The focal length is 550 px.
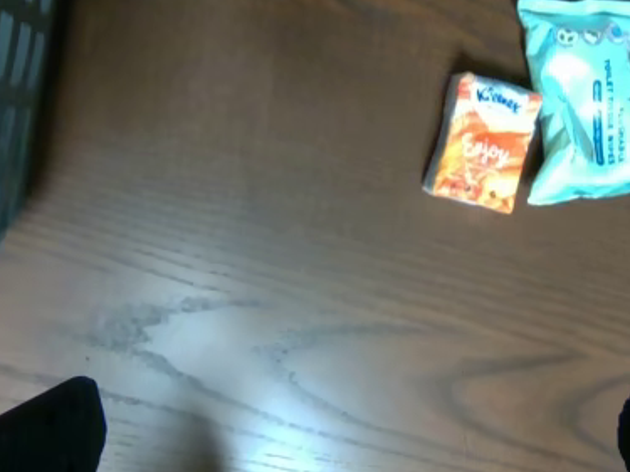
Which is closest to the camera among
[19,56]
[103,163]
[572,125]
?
[19,56]

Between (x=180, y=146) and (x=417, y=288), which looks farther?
(x=417, y=288)

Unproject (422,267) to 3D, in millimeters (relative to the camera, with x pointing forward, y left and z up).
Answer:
(345, -69, -20)

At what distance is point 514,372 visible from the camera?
14.23 inches

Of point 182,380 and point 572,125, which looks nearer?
point 572,125

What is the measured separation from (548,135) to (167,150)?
0.732ft

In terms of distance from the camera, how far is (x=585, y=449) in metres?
0.376

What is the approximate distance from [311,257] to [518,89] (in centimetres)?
15.7

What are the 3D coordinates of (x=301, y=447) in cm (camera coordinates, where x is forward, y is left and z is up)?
(35.7, 0.8, -13.6)

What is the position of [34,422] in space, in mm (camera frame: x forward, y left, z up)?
(84, 41, -27)

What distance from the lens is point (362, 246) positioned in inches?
13.37

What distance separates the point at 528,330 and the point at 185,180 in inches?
9.46

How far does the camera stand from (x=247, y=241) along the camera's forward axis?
0.334 meters

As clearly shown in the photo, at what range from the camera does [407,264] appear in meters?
0.344

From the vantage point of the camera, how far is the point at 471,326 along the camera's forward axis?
0.354 m

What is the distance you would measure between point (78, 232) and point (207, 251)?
0.073m

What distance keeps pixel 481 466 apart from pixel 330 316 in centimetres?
15.2

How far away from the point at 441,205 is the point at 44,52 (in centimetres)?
23.3

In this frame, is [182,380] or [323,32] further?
[182,380]

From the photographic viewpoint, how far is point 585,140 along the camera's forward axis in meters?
0.300

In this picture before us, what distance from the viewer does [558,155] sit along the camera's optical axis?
306mm

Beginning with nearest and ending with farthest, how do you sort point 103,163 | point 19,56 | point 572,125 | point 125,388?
1. point 19,56
2. point 572,125
3. point 103,163
4. point 125,388

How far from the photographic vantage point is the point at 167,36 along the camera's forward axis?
0.311 meters
